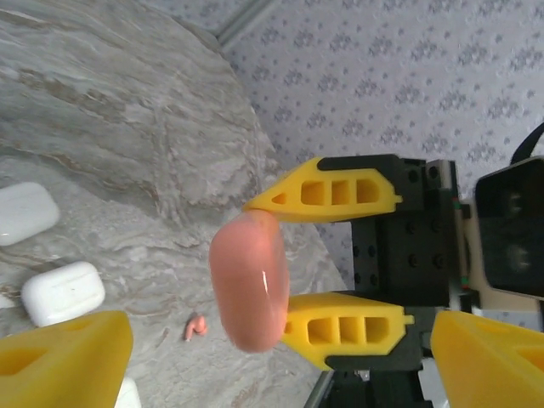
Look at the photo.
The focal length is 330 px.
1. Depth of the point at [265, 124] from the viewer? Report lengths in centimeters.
83.6 cm from the camera.
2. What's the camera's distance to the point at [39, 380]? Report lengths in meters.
0.058 m or so.
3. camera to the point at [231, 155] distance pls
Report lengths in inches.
23.8 in or so.
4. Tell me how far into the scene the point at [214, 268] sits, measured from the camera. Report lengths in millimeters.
The camera is 100 mm from the point at [214, 268].
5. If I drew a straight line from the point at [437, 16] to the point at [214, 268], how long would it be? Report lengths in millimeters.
Looks like 738 mm.
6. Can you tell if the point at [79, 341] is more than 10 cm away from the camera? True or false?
false
